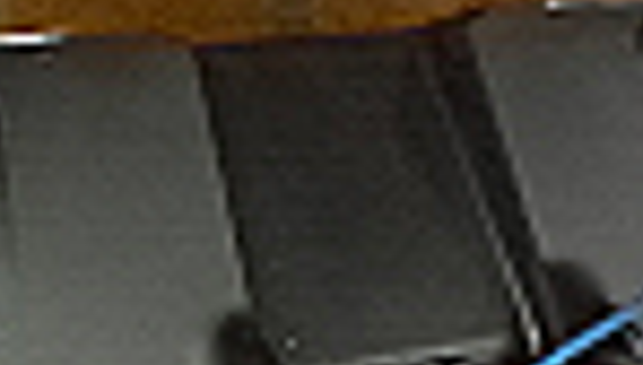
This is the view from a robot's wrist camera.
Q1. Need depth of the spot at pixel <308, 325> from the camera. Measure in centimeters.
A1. Roughly 46.7 centimeters.

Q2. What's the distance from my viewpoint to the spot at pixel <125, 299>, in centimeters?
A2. It's 42.0 centimeters away.

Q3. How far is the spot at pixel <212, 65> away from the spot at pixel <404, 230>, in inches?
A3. 6.4 inches or so.

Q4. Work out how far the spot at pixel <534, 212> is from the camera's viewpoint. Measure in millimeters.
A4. It's about 530 millimeters away.

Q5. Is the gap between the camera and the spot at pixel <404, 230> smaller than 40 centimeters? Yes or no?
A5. no

